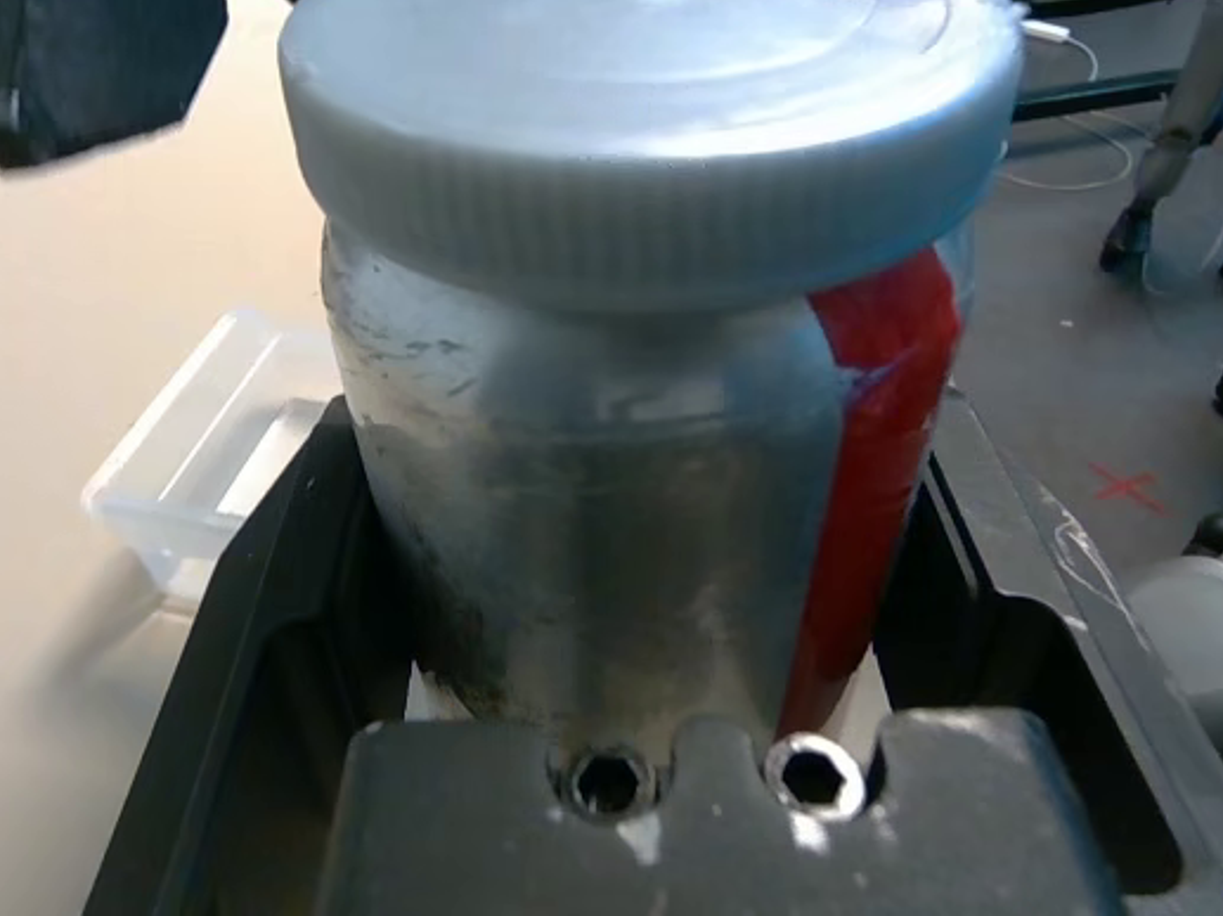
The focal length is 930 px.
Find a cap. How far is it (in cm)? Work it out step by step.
Location: (571, 105)
Edge pixels: (289, 105), (1011, 105)
Span in pixels = 1011 - 289 = 722 px
Physical span: about 5.4 cm
Depth = focal length * physical span / span in pixels = 930 * 5.4 / 722 = 7.0 cm
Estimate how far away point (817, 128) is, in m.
0.062
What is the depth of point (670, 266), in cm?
6.3
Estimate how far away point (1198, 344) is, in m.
1.389
